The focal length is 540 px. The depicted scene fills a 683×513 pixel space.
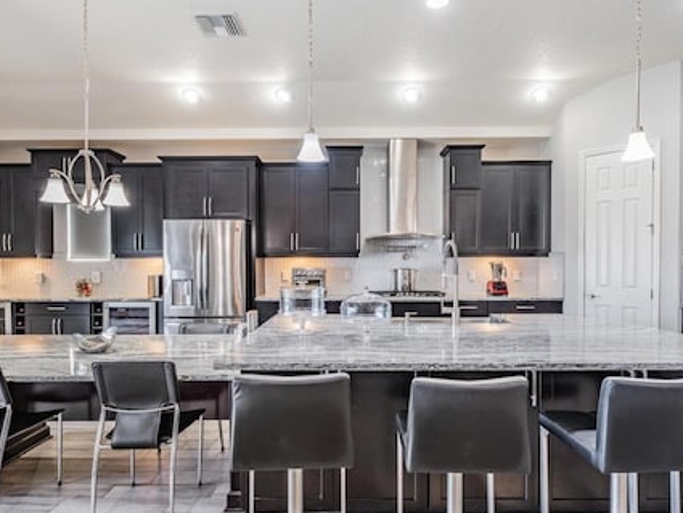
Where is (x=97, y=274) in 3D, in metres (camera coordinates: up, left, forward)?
(-0.22, 2.97, 6.55)

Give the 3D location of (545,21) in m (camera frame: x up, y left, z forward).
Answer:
(1.81, -1.58, 4.22)

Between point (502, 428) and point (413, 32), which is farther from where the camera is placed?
point (413, 32)

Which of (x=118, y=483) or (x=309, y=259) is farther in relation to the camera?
(x=309, y=259)

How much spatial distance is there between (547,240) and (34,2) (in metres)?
5.33

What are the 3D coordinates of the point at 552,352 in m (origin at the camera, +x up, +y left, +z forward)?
(-0.41, -0.89, 2.25)

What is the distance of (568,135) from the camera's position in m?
5.75

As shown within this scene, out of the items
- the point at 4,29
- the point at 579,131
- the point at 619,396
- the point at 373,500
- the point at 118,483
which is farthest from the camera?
the point at 579,131

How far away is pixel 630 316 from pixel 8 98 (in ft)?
22.0

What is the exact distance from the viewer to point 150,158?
6778 mm

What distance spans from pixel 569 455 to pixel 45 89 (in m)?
5.83

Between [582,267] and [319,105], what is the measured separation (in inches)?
128

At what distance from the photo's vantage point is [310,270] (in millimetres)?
6335

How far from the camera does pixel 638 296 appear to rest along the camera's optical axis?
4978mm

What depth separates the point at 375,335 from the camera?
280cm

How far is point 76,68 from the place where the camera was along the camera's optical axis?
5157 millimetres

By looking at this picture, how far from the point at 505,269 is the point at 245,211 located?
3127 mm

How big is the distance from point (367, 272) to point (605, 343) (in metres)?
4.05

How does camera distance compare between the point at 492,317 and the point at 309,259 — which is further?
the point at 309,259

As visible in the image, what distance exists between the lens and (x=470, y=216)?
6.21 m

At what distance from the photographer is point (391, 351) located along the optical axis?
91.5 inches

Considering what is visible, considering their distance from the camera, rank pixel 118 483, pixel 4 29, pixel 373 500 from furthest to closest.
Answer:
1. pixel 4 29
2. pixel 118 483
3. pixel 373 500

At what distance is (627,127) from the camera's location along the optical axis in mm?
5072
